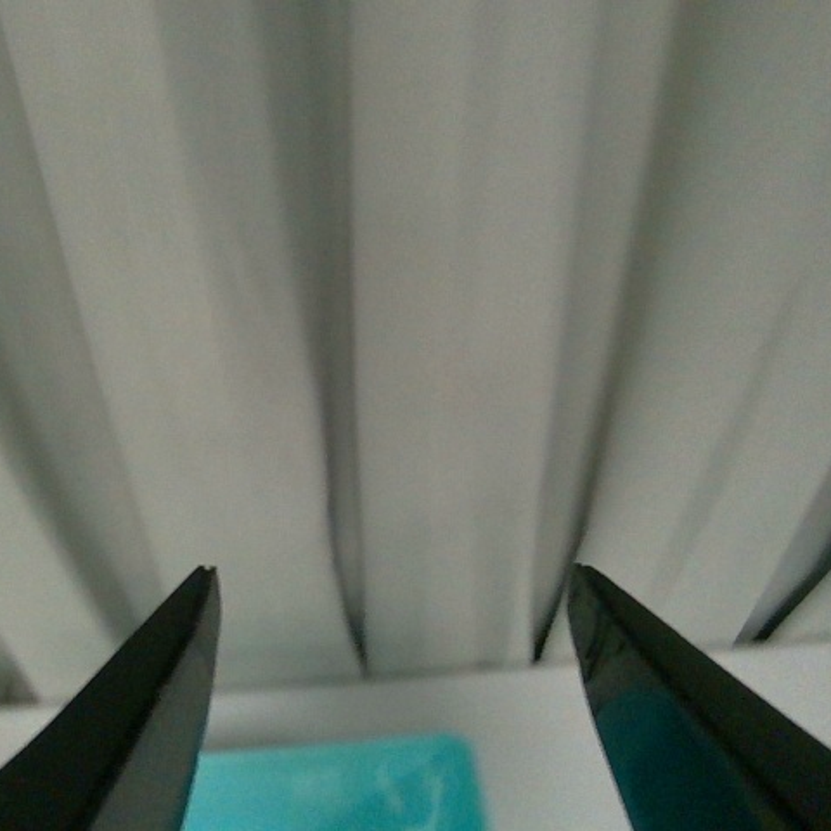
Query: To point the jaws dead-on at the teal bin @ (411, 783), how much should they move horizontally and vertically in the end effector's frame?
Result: right by 1.6 inches, then down by 10.8 inches
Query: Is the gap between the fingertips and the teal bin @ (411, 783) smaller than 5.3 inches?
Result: no
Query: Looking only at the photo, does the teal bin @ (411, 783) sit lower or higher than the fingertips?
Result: lower
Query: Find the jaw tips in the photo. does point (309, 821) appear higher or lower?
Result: lower
